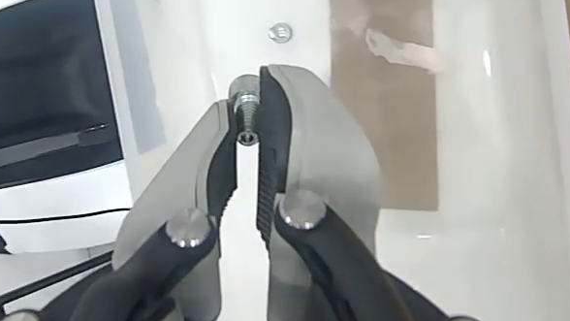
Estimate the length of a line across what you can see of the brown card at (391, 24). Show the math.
Actual size ≈ 5.7 cm
Endpoints: (330, 28), (432, 23)
Size in pixels = √((432 − 330)² + (28 − 23)²) = 102 px
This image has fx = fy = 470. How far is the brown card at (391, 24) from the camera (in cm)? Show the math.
Distance = focal length × actual size ÷ size in pixels = 470 × 5.7 ÷ 102 = 26.3 cm
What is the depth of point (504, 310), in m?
0.271
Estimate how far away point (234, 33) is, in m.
0.305
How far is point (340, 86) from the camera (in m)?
0.287
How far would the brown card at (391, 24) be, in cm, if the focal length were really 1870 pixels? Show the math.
Distance = focal length × actual size ÷ size in pixels = 1870 × 5.7 ÷ 102 = 104.5 cm
